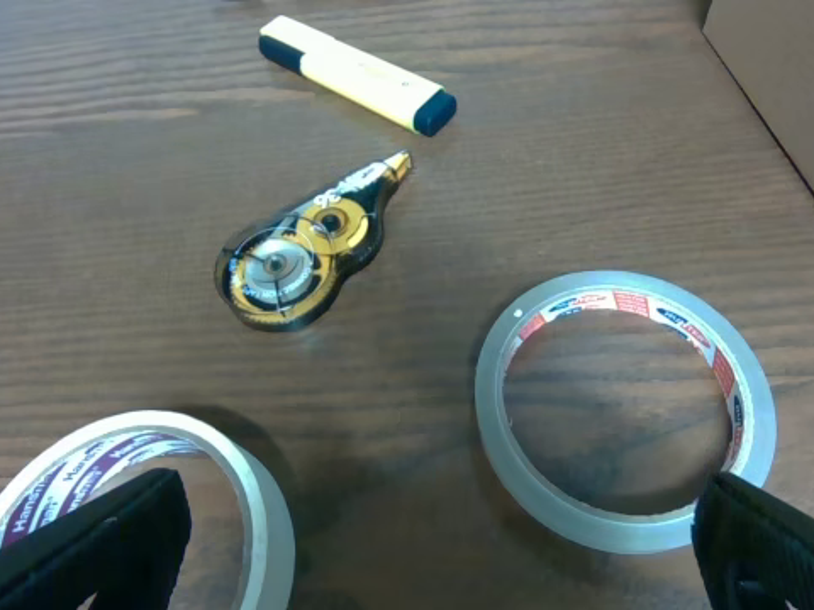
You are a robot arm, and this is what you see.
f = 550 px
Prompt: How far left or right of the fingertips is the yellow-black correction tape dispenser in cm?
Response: That's 5.7 cm left.

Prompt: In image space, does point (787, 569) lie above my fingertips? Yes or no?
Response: No.

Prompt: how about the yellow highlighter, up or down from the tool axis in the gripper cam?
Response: Up, in the camera frame.

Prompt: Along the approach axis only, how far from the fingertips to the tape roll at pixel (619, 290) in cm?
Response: That'd be 11.2 cm.

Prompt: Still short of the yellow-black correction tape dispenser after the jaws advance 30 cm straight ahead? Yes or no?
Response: no

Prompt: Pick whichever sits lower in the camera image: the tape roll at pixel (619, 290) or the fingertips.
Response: The fingertips are lower in the camera image.

